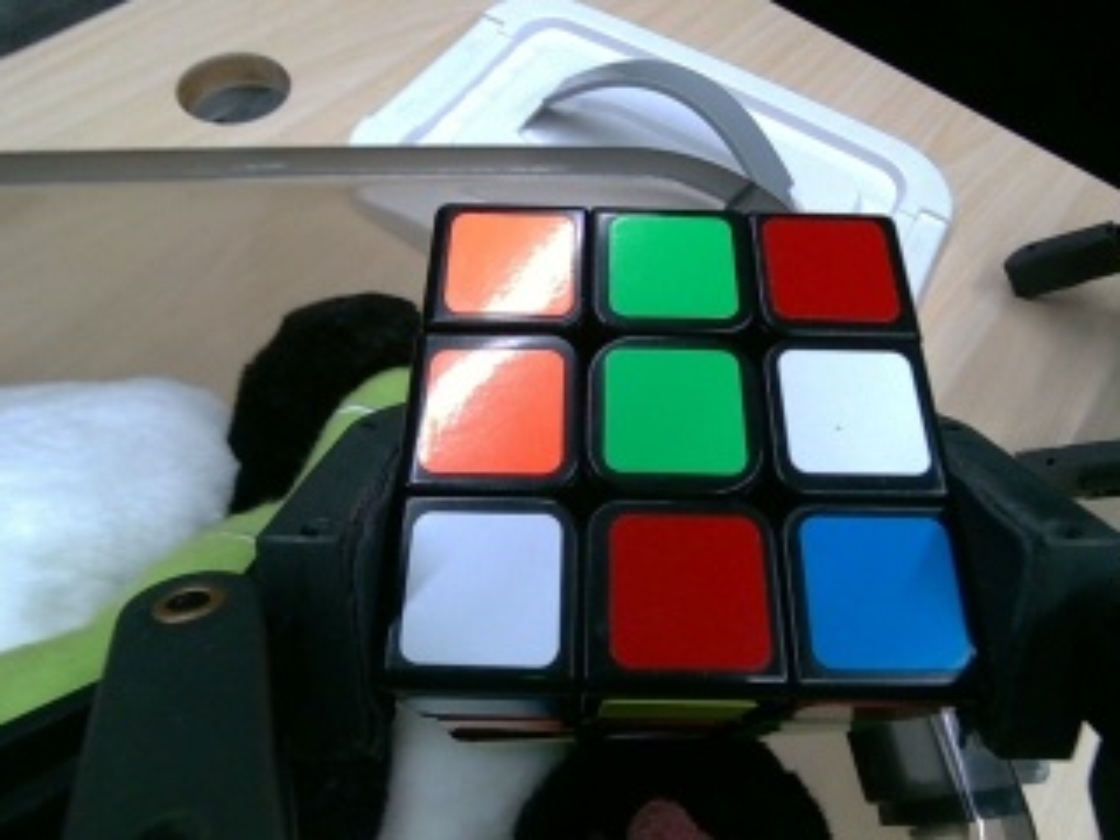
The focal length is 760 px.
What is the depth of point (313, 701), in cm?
7.2
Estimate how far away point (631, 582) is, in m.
0.077
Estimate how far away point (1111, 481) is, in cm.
25.2
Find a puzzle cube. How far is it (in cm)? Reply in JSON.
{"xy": [680, 435], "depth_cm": 8.5}
